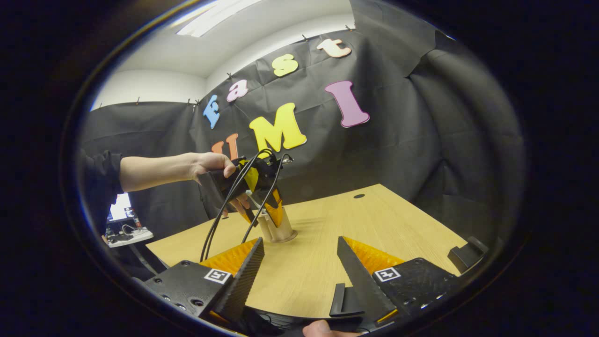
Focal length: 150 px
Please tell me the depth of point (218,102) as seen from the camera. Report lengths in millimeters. 1129
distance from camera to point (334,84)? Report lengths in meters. 0.685
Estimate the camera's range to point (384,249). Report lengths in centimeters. 22.3
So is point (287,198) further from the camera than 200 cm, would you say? No.
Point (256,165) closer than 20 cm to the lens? No.
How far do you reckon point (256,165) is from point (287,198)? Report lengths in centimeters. 58.6
